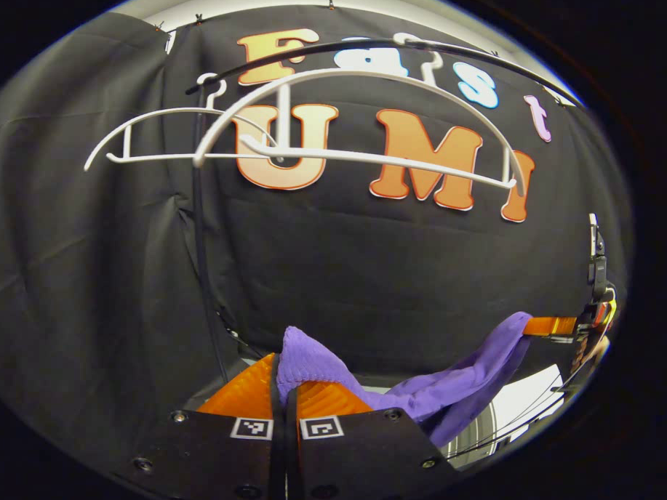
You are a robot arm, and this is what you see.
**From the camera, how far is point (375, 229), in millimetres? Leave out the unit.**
742

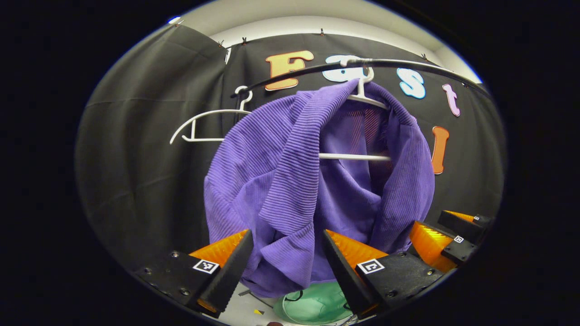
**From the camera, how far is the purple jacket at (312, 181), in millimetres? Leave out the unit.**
146

